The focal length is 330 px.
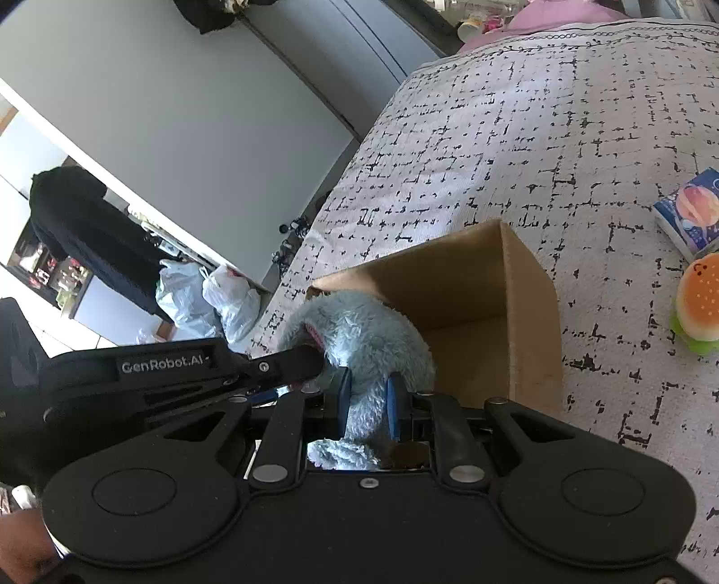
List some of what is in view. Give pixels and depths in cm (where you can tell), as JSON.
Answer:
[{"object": "burger-shaped soft toy", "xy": [701, 301]}, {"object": "small blue packet", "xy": [692, 211]}, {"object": "cardboard box", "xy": [530, 315], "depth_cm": 14.3}]

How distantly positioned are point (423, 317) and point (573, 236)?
5.22 inches

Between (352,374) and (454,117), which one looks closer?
(352,374)

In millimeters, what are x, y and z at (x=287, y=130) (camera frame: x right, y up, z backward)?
(-375, 759, -1379)

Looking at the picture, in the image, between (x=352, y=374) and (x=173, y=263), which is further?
(x=173, y=263)

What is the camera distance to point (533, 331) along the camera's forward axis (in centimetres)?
14.1

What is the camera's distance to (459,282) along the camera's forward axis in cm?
20.4

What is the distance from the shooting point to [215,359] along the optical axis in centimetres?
12.7

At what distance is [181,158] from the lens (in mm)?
1079

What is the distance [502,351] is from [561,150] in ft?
0.684

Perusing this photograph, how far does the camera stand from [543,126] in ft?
0.974

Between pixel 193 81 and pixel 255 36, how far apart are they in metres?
0.397

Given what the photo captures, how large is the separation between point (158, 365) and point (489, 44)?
0.671 metres

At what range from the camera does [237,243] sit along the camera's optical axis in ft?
4.311

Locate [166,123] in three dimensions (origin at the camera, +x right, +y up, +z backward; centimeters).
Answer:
(-78.1, 66.7, -99.5)

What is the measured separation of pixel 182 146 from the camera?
1067 millimetres

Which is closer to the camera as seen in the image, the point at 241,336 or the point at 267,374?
the point at 267,374

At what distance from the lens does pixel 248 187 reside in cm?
130.5
